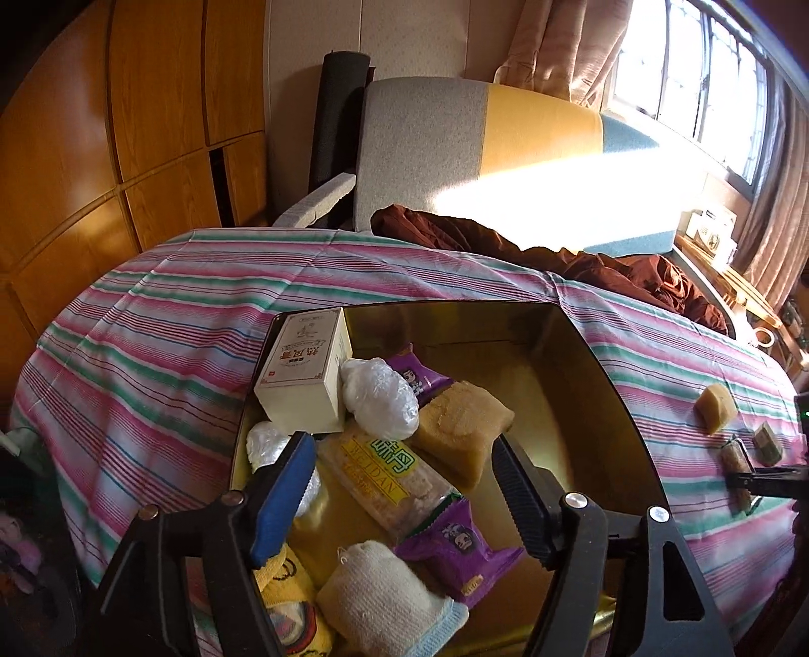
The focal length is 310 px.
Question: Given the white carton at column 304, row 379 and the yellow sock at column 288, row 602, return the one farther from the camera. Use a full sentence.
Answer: From the camera's viewpoint, the farther of the white carton at column 304, row 379 and the yellow sock at column 288, row 602 is the white carton.

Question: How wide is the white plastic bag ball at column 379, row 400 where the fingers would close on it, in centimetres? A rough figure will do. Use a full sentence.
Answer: Side to side, the width of the white plastic bag ball at column 379, row 400 is about 4 cm.

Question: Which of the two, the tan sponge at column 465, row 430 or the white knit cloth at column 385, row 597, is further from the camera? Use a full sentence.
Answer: Looking at the tan sponge at column 465, row 430 and the white knit cloth at column 385, row 597, the one further back is the tan sponge.

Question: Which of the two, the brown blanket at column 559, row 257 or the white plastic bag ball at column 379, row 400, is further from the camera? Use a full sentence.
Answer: Given the brown blanket at column 559, row 257 and the white plastic bag ball at column 379, row 400, the farther one from the lens is the brown blanket.

